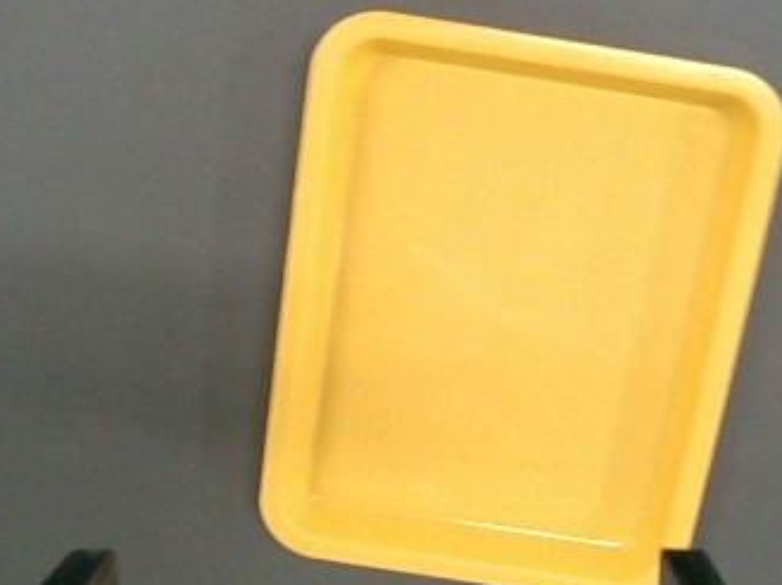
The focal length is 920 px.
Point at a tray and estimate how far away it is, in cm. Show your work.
Position in the image: (528, 229)
Opposite edges: (473, 580), (558, 42)
Span in pixels = √((558 − 473)² + (580 − 42)²) = 545 px
True span ≈ 32.9 cm
Depth = focal length × true span ÷ span in pixels = 920 × 32.9 ÷ 545 = 55.5 cm
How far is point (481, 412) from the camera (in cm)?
57.6
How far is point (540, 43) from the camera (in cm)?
49.9
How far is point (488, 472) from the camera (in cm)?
58.6
